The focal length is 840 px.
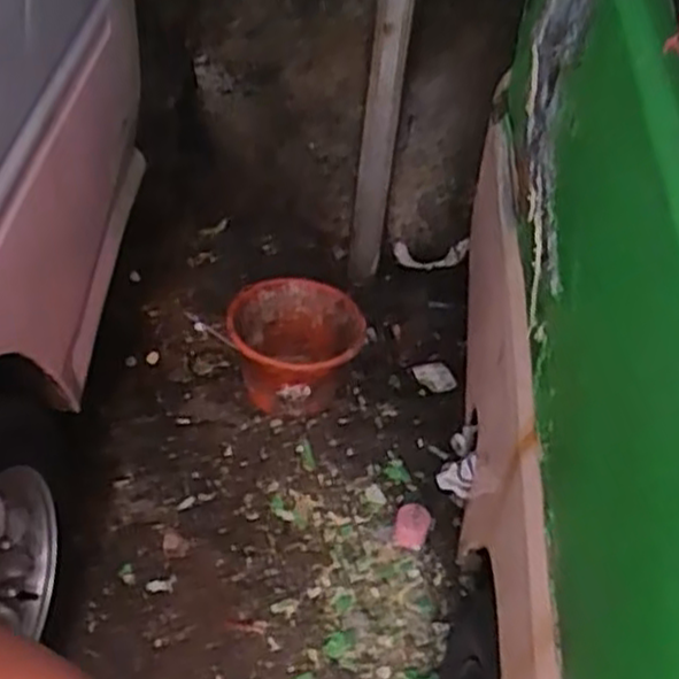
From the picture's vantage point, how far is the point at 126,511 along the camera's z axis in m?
1.526

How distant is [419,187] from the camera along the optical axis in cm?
186.4

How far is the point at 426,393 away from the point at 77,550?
0.759 meters

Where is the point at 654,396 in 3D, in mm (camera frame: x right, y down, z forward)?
(182, 33, 499)

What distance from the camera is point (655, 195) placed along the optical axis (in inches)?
21.42

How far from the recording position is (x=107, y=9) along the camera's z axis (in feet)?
4.018

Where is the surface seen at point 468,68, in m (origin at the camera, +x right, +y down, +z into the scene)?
(0.256, -0.541, 1.696)

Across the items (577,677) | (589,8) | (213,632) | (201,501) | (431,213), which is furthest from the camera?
(431,213)

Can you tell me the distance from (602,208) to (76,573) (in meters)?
1.140

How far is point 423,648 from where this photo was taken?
1401 millimetres

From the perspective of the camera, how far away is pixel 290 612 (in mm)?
1405

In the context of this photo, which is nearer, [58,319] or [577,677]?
[577,677]

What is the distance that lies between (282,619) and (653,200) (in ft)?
3.449

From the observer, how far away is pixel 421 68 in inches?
65.36

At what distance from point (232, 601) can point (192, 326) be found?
0.635 metres

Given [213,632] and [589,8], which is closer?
[589,8]

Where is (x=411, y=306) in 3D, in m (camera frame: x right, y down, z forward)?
(0.160, -0.074, 1.885)

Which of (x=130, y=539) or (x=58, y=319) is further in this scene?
(x=130, y=539)

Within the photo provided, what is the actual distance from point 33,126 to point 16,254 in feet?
0.545

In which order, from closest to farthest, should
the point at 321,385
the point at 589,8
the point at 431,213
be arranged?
the point at 589,8
the point at 321,385
the point at 431,213

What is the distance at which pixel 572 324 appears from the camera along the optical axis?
0.681 meters

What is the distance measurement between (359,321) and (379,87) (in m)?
0.461

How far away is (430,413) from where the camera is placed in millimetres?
1750
